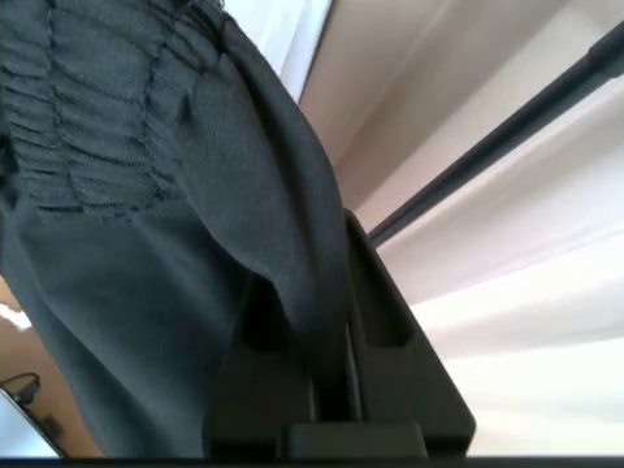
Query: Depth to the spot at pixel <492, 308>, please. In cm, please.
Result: Approximately 78.8 cm.
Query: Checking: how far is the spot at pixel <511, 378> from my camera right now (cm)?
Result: Approximately 86.0 cm.
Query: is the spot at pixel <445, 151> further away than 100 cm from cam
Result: Nope.
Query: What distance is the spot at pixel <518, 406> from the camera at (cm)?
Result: Approximately 91.8 cm.
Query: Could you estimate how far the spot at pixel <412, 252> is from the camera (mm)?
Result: Approximately 858 mm.
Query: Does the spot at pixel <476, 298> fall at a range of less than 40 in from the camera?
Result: Yep.
